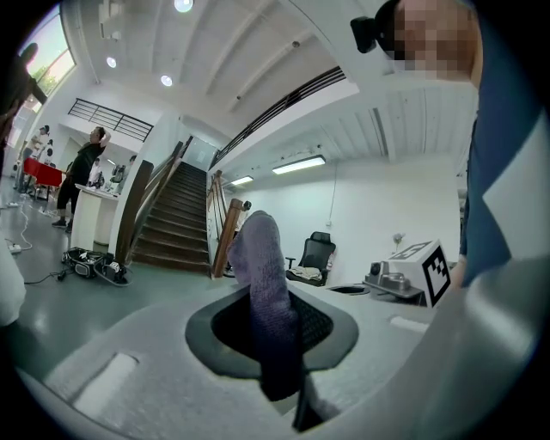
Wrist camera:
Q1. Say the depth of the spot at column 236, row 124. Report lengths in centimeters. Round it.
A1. 551

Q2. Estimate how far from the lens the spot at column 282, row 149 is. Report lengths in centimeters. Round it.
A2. 244

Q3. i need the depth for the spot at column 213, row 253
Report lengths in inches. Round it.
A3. 86

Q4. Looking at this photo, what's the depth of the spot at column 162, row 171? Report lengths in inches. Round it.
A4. 89

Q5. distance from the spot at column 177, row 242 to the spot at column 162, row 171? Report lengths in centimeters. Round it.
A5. 173

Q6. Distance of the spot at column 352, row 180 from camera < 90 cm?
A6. no

